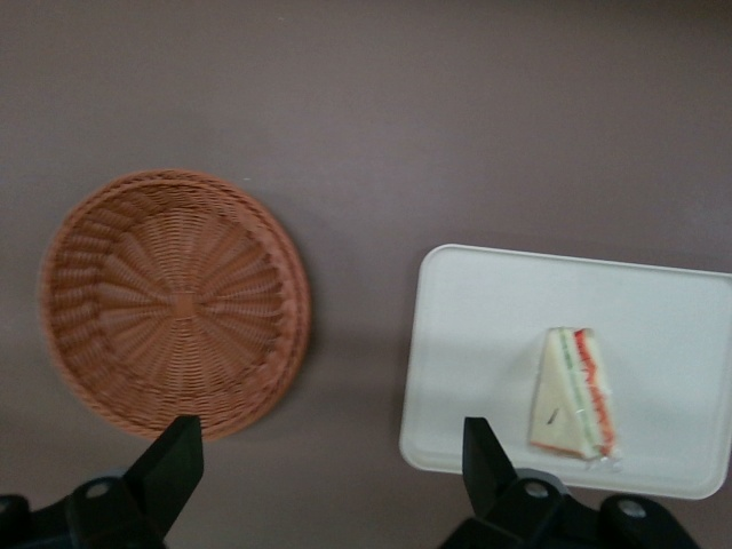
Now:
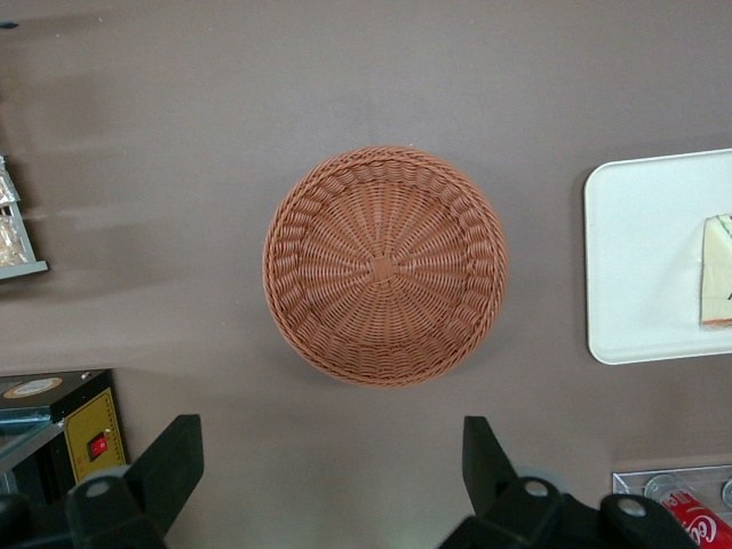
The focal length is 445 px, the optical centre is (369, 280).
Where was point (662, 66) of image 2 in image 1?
[524, 156]
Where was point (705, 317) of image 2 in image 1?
[532, 437]
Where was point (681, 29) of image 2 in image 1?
[546, 123]
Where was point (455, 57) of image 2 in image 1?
[309, 98]
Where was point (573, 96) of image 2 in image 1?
[427, 166]
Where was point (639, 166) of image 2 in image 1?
[486, 255]
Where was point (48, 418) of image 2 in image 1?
out of view
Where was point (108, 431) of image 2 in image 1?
out of view
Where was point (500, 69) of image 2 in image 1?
[354, 120]
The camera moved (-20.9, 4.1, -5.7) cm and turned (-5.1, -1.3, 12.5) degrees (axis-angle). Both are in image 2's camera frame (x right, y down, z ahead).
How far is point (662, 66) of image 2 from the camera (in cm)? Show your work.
Same point in image 1: (524, 156)
Lens distortion: small
Without the rotation = (524, 156) rotated by (5.1, 1.3, -12.5) degrees = (504, 78)
Shift in x = 504 - 662 = -158 px
Pixels from centre = 504 - 369 = 135 px
Depth = (focal length * move right - pixels from centre * move ahead) / shift = (445 * (-20.9) - 135 * (-5.7)) / (-158) = (-9300.5 - (-769.5)) / (-158) = -8531 / (-158) = 54.0 cm
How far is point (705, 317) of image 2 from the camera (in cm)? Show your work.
Same point in image 1: (532, 437)
Lens distortion: small
Without the rotation = (532, 437) rotated by (5.1, 1.3, -12.5) degrees = (565, 356)
Shift in x = 565 - 705 = -140 px
Pixels from centre = 565 - 369 = 196 px
Depth = (focal length * move right - pixels from centre * move ahead) / shift = (445 * (-20.9) - 196 * (-5.7)) / (-140) = (-9300.5 - (-1117.2)) / (-140) = -8183.3 / (-140) = 58.5 cm
